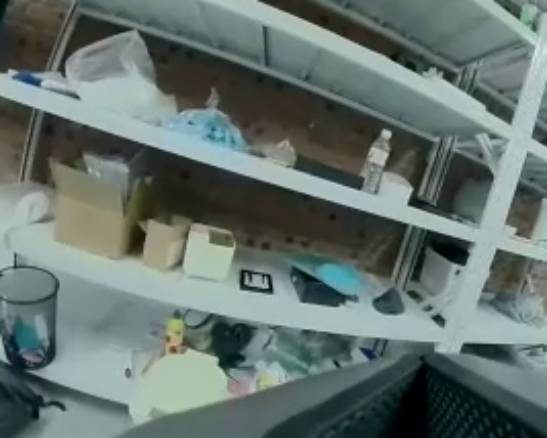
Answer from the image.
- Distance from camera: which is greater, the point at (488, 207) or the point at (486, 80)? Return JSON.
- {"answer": "point at (486, 80)"}
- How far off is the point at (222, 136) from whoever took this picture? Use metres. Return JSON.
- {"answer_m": 0.9}
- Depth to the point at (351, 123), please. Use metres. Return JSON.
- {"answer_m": 1.4}
